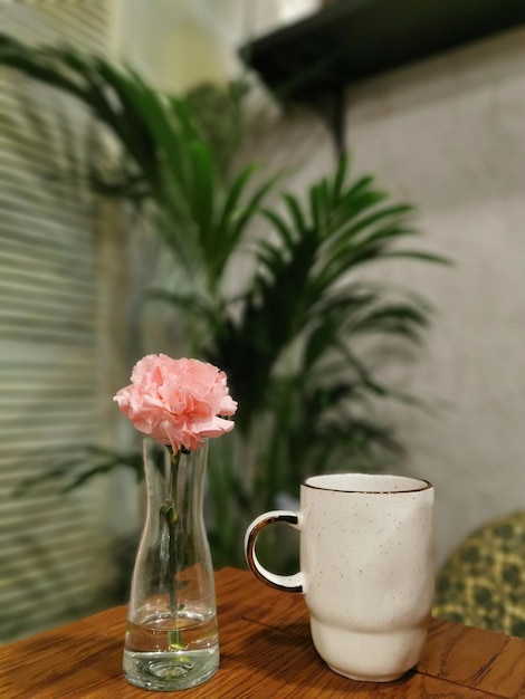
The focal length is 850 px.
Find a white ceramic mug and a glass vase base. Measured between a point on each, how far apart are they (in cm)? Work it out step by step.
White ceramic mug: at (361, 570), depth: about 47.4 cm
Glass vase base: at (170, 669), depth: about 48.6 cm
Difference in the image plane: about 12.4 cm
Depth difference = 48.6 - 47.4 = 1.2 cm
Total distance = sqrt(difference in the image plane^2 + depth difference^2) = sqrt(12.4^2 + 1.2^2) = 12.5 cm
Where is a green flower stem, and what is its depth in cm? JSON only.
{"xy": [173, 554], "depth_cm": 49.5}
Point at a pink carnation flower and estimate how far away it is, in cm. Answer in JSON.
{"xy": [178, 401], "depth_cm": 47.2}
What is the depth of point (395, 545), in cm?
47.6
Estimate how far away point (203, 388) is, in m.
0.478
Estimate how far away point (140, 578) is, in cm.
49.7
